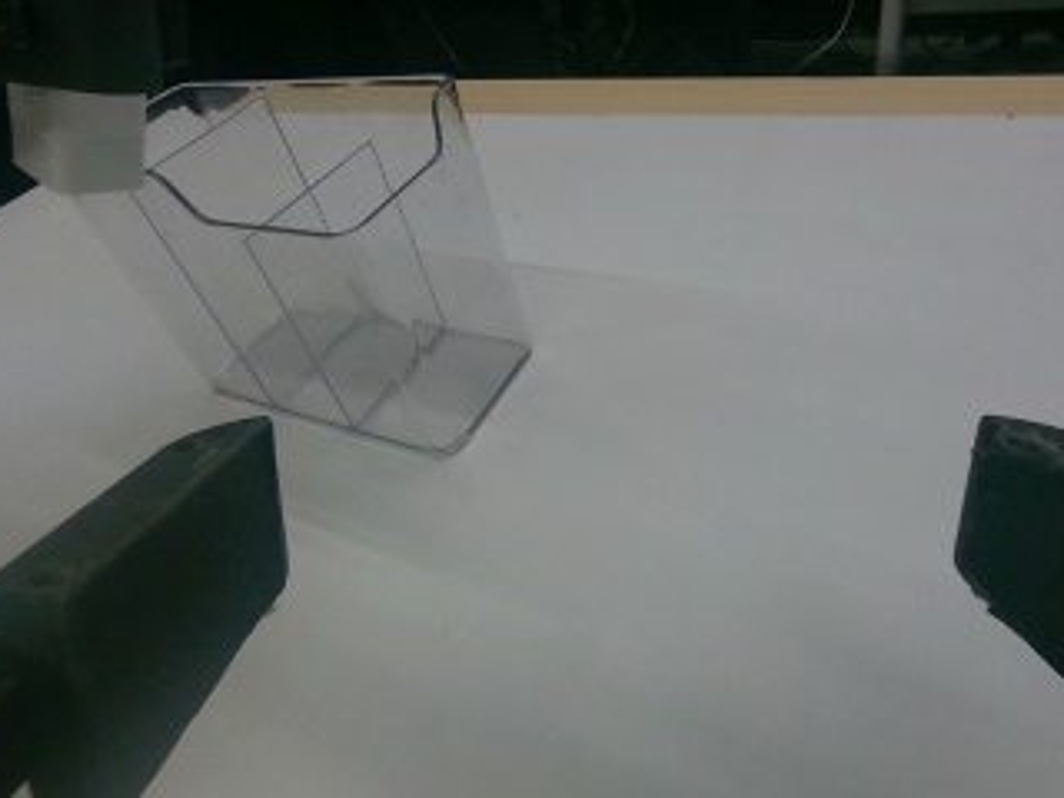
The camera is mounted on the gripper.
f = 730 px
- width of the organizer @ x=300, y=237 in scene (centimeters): 12.4
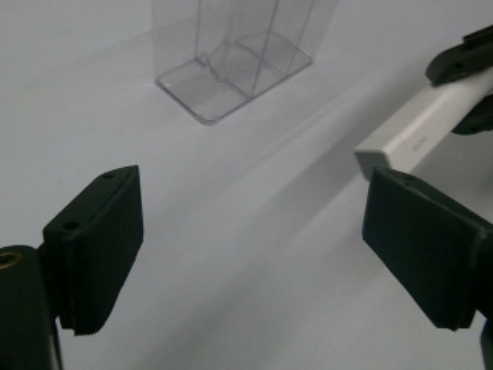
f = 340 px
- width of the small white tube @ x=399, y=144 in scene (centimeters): 2.2
